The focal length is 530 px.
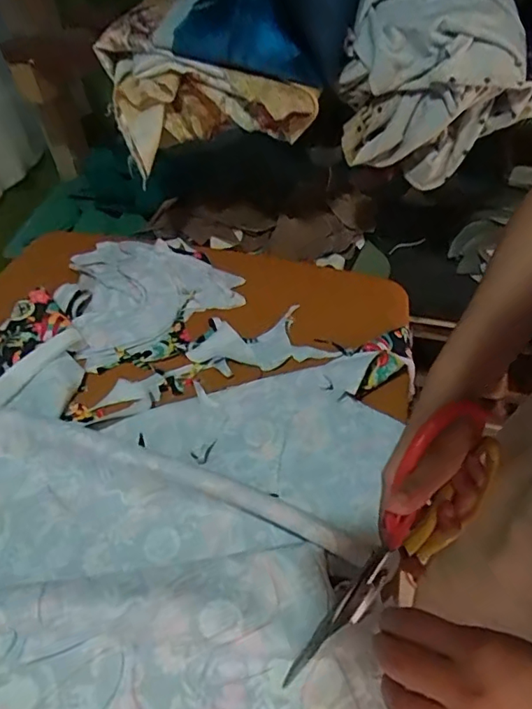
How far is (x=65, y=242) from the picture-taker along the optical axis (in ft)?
2.096

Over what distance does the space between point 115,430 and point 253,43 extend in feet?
1.344

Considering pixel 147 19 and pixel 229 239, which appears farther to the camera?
pixel 229 239

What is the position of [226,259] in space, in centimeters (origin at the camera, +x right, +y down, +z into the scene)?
(-4.7, -11.6, 64.3)

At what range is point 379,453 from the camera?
0.457 metres

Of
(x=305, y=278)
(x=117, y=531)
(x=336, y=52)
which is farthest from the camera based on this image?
(x=305, y=278)

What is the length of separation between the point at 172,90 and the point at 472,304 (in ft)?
1.336

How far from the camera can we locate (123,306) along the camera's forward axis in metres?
0.566

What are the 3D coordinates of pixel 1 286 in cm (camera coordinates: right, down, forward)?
(-29.5, -7.6, 60.2)

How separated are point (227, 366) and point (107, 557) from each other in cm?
19.7

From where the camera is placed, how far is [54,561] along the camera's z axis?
414 mm

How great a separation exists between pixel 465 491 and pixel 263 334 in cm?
25.9

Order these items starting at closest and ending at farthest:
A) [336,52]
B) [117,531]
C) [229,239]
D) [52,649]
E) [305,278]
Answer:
[52,649], [117,531], [336,52], [305,278], [229,239]

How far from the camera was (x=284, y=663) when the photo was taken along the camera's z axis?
1.147 ft

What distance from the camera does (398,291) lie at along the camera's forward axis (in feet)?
1.990

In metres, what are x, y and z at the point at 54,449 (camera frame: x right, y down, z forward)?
(-0.167, 0.075, 0.433)

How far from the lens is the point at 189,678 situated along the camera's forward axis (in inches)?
14.03

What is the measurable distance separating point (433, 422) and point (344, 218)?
0.496 m

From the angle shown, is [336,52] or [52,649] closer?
[52,649]

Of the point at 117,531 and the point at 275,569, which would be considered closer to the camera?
the point at 275,569

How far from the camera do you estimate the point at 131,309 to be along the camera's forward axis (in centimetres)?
56.5

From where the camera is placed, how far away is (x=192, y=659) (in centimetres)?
36.2

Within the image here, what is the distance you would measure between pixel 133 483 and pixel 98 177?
62.3 centimetres
